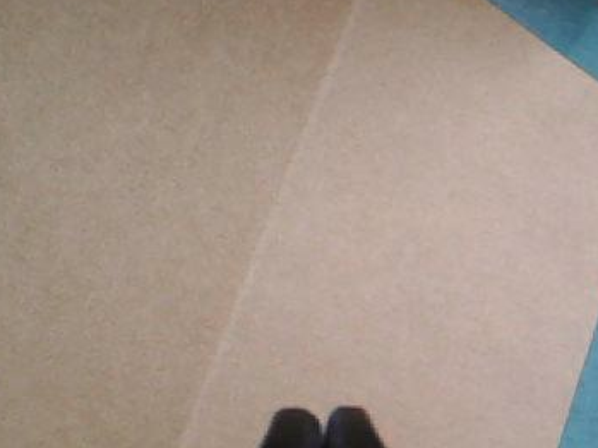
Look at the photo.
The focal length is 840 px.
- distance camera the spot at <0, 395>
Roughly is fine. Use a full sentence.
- The estimated depth of the spot at <0, 395> from the camera is 9 inches.
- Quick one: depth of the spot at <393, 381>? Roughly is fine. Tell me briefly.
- The camera depth at the spot at <393, 381> is 9 inches.
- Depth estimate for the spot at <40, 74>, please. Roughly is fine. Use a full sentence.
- From where the picture was taken, the spot at <40, 74> is about 10 inches away.
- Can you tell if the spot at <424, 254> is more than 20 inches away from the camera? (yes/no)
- No.
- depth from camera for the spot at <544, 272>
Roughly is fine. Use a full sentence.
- Looking through the camera, the spot at <544, 272> is about 10 inches away.
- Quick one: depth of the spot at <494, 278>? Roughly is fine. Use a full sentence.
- The z-distance from the camera to the spot at <494, 278> is 10 inches.
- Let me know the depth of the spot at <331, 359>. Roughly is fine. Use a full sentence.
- Seen from the camera, the spot at <331, 359> lies at a depth of 9 inches.
